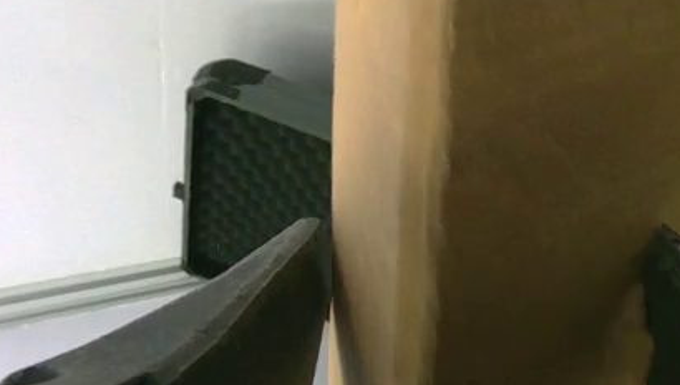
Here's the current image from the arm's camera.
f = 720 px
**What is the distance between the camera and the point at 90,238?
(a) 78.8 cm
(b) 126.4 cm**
a

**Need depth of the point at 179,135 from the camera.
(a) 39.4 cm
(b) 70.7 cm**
b

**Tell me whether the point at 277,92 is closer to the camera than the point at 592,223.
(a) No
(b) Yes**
a

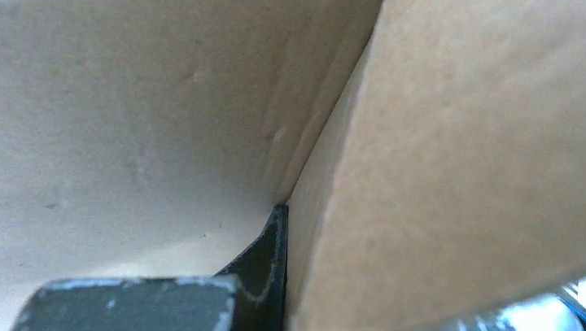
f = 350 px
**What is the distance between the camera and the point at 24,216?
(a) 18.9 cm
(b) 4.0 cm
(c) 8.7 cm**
c

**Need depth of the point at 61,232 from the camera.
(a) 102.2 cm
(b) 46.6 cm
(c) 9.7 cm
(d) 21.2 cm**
c

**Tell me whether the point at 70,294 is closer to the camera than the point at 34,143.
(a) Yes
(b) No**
a

